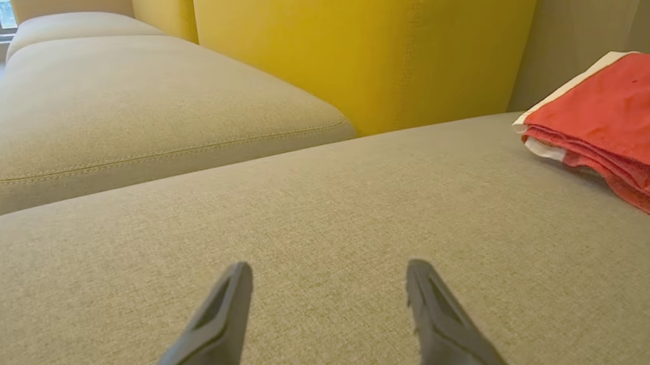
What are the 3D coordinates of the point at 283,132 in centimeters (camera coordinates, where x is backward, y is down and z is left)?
(-62.1, -7.5, 6.3)

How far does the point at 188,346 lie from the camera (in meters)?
0.072

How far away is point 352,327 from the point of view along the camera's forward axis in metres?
0.182

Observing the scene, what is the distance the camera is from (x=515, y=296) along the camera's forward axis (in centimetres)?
20.6

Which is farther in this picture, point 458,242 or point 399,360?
point 458,242

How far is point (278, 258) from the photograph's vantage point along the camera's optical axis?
9.06 inches

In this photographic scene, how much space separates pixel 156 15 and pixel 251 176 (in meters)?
1.898

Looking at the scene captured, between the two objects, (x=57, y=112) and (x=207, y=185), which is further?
(x=57, y=112)

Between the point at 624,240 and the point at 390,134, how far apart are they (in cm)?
26.7

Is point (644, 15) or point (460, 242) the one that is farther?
point (644, 15)

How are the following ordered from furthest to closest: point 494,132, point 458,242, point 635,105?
1. point 494,132
2. point 635,105
3. point 458,242

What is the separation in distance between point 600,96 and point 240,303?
14.98 inches

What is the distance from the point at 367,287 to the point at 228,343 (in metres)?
0.139

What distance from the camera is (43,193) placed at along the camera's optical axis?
45.8 cm

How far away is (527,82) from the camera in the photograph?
30.97 inches

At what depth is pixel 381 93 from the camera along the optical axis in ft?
2.272

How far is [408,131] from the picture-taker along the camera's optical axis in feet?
1.613

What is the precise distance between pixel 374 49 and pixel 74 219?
538 millimetres

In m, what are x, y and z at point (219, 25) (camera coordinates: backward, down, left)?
(-1.292, -0.485, 0.327)

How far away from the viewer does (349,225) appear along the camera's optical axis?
26.4 cm

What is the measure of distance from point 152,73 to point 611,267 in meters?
0.815

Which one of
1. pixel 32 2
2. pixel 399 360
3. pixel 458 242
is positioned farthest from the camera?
pixel 32 2

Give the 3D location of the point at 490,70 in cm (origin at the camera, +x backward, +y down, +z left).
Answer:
(-72.7, -19.9, -29.7)
